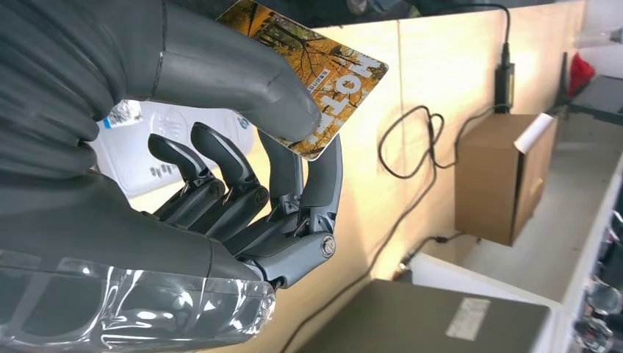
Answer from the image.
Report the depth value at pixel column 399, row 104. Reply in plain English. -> Around 48.9 cm.
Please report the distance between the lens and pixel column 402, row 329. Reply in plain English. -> It's roughly 38.4 cm from the lens.
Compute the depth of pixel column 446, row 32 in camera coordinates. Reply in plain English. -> Pixel column 446, row 32 sits about 54.4 cm away.
